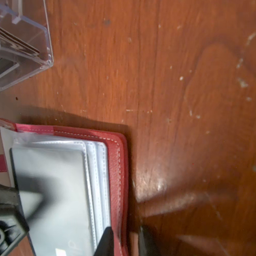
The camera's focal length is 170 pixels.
- TCP lateral offset to the dark grey credit card @ (61,184): 3.8 centimeters to the left
- tip-to-card holder @ (116,158) offset: 0.4 centimeters to the left, 3.7 centimeters up, 1.5 centimeters forward
- fingertip advance needed to reach the dark grey credit card @ (61,184): 2.1 centimeters
- vertical aim offset for the dark grey credit card @ (61,184), gripper frame: 1.6 centimeters up
